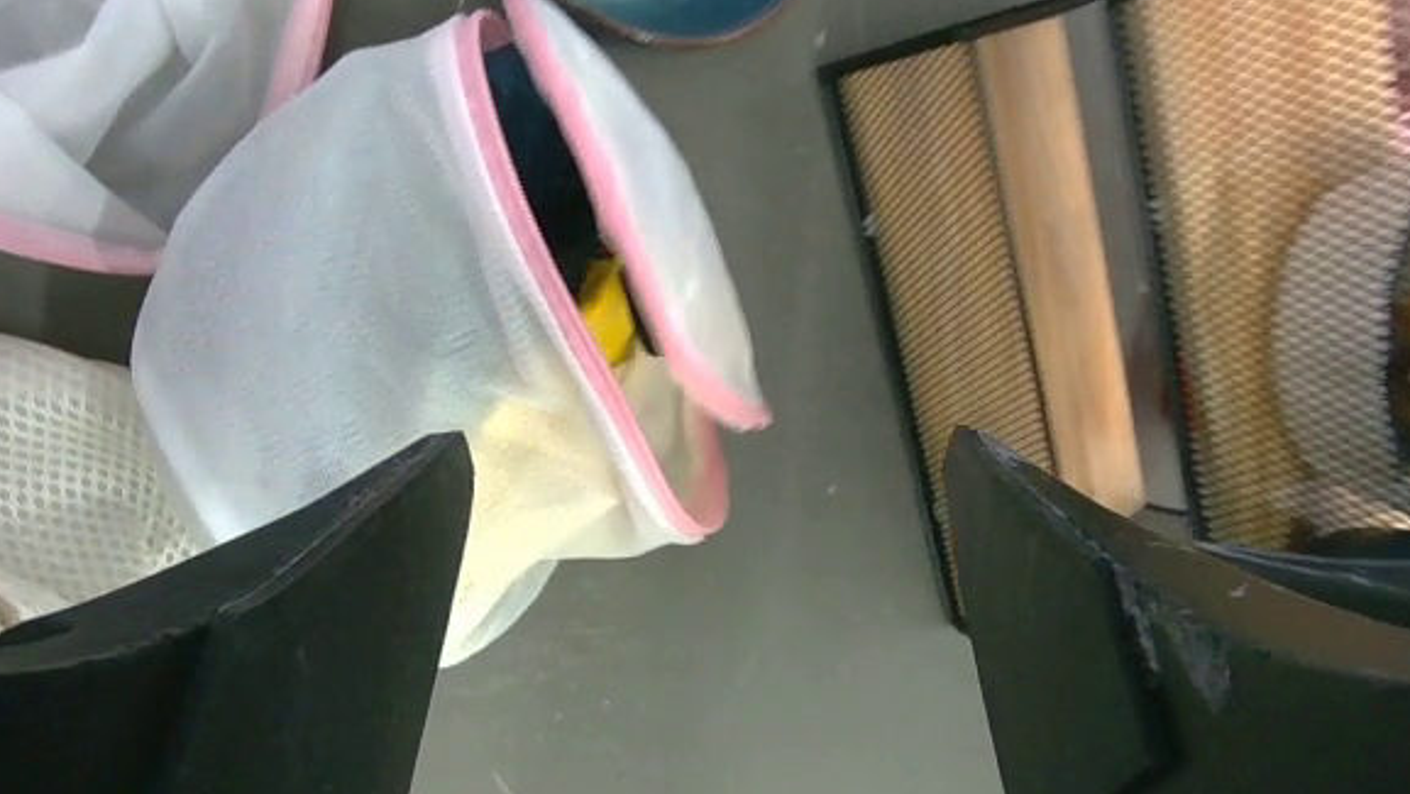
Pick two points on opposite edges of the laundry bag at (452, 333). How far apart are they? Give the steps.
Actual size ≈ 16.7 cm
Endpoints: (164, 479), (703, 207)
Size in pixels = √((703 - 164)² + (479 - 207)²) = 604 px
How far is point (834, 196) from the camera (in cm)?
45.1
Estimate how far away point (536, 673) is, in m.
0.385
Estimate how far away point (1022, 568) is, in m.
0.110
